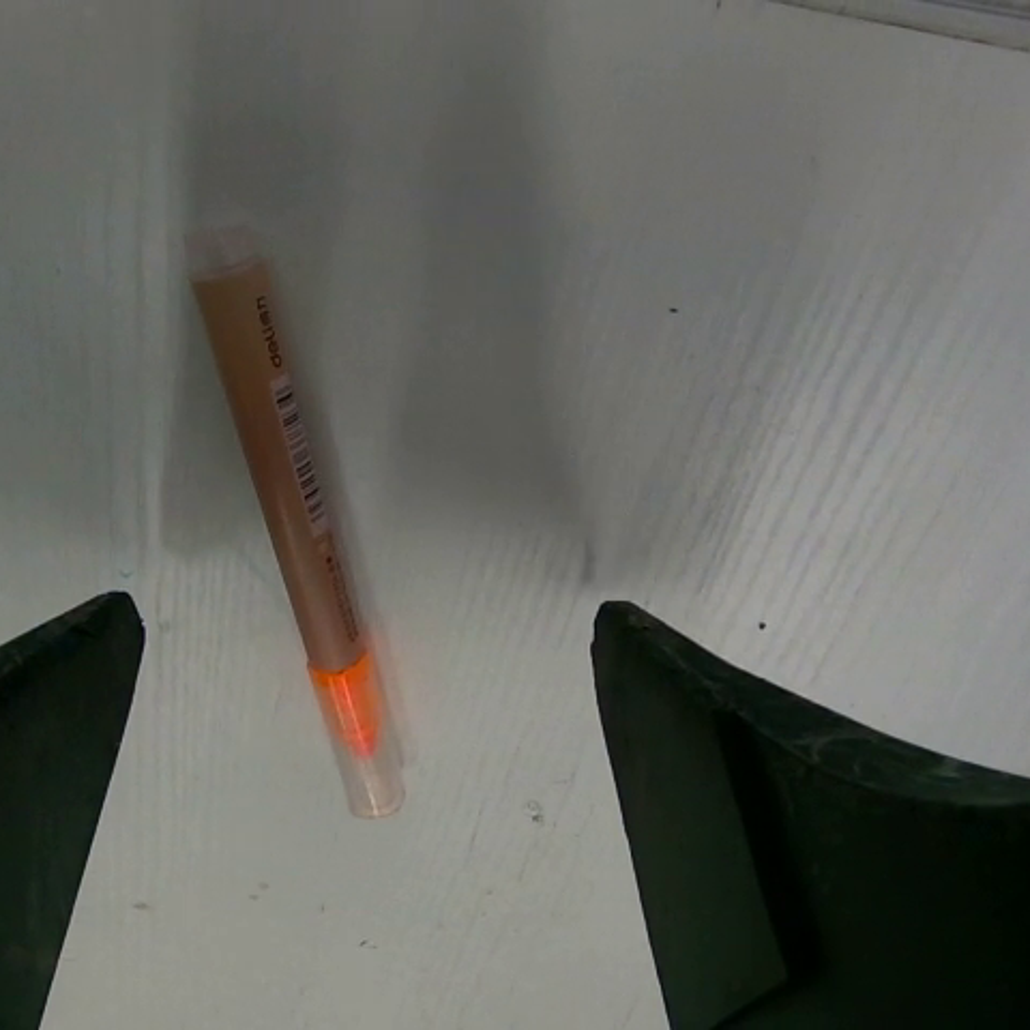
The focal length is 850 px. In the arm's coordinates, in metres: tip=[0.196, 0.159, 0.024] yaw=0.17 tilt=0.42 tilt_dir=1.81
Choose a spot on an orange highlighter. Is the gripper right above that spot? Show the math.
Orange highlighter: pixel (228, 277)
Going straight down, the gripper lands at: (366, 581)
Gap right in the image ≈ -0.021 m
Gap up in the image ≈ 0.057 m
Image right, in the arm's axes = (cos(yaw), sin(yaw)) = (cos(0.17), sin(0.17)) = (0.986, 0.169)
Image up, in the arm's axes = (-sin(yaw), cos(yaw)) = (-0.169, 0.986)
Move = gap right · image right + gap up · image up = -0.021 · (0.986, 0.169) + 0.057 · (-0.169, 0.986) = (-0.030, 0.053) m
Goal = tip + move = (0.196, 0.159) + (-0.030, 0.053) = (0.166, 0.212) m
Length of the move = √((-0.030)² + 0.053²) = 0.061 m
Lined up (within 0.02 m)? 0.061 ≥ 0.02, so no
